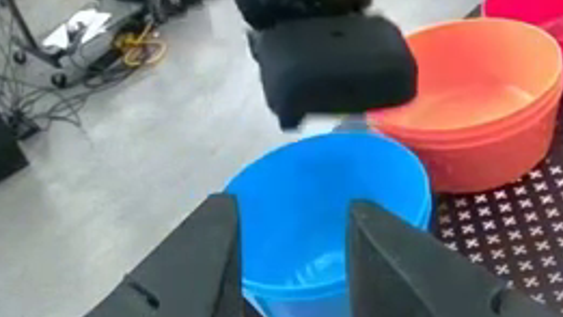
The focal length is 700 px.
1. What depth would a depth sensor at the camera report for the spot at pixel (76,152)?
8.8 ft
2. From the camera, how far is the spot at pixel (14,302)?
6.8 ft
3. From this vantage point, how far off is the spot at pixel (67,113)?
9.7 ft
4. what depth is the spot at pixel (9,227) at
7.9 ft
